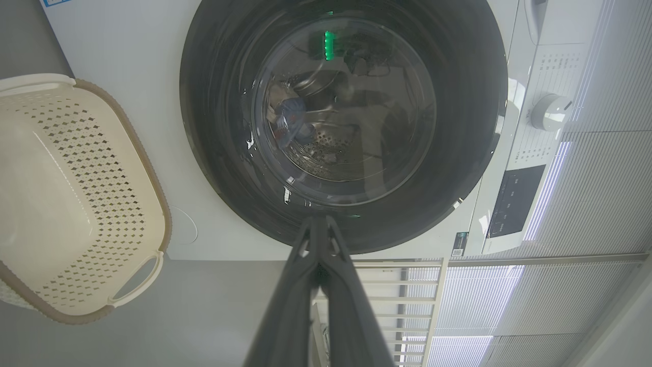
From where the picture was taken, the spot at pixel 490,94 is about 0.32 m away.
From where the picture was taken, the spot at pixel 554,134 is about 0.39 m away.
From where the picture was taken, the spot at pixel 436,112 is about 0.37 m away.
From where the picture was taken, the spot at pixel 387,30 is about 0.33 m away.
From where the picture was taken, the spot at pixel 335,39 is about 0.36 m away.
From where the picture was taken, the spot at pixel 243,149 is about 0.41 m away.
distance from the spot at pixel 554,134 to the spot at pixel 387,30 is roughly 0.32 m
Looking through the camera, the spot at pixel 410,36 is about 0.33 m away.
